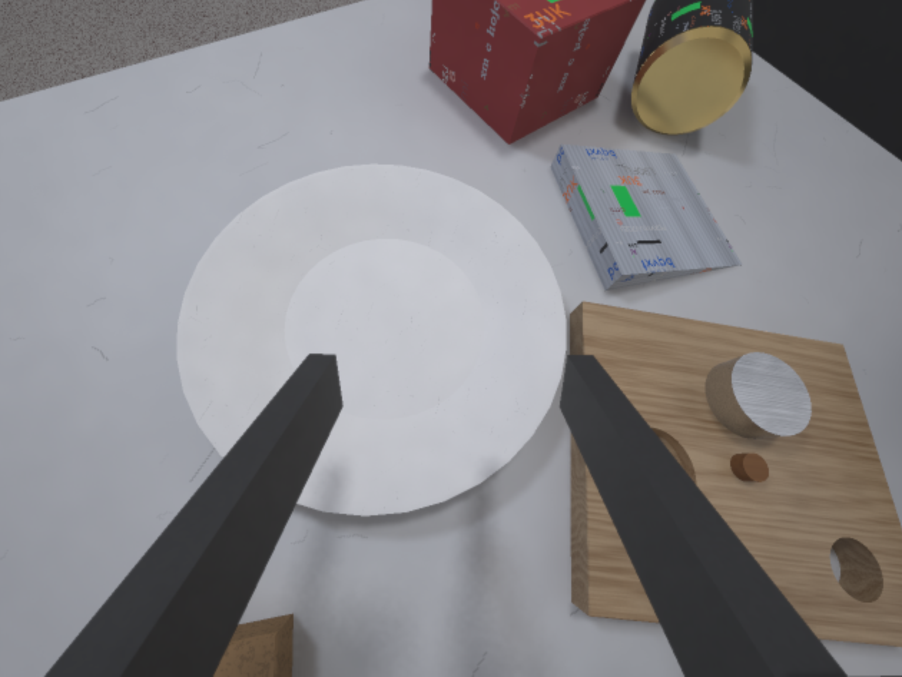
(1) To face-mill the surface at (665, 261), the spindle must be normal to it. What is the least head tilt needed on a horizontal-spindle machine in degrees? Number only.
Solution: 80
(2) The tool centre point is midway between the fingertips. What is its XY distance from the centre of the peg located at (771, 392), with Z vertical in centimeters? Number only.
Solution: 16.8
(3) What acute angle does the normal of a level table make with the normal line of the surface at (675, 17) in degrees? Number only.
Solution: 51
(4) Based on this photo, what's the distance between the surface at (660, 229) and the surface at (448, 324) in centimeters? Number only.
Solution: 16.2
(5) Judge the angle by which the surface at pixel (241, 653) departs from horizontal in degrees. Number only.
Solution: 0
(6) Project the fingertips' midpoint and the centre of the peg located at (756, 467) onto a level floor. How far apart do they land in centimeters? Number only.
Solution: 15.8
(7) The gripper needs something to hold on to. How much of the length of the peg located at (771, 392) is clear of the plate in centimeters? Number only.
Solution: 1.7
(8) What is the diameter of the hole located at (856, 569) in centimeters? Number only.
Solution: 2.7
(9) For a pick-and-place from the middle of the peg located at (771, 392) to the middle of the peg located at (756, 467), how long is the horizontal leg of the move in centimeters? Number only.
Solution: 3.7
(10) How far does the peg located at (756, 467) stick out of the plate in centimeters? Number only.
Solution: 0.8
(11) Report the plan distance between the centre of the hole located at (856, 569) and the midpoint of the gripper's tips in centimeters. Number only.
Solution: 21.3
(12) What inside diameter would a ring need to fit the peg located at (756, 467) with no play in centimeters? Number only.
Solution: 1.3
